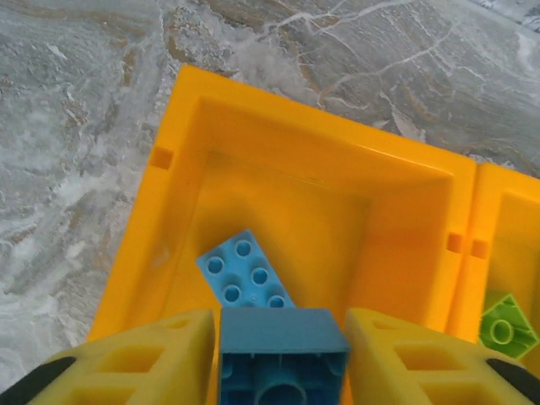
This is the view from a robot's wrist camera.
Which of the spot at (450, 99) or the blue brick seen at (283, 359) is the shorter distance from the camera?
The blue brick seen at (283, 359)
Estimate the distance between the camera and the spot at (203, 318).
About 0.085 m
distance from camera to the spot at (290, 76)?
About 0.205 m
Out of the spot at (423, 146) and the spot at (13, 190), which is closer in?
The spot at (423, 146)
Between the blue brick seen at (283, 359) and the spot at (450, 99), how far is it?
About 0.210 m
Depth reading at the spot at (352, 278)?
About 0.191 m
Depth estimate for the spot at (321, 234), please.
About 0.192 m
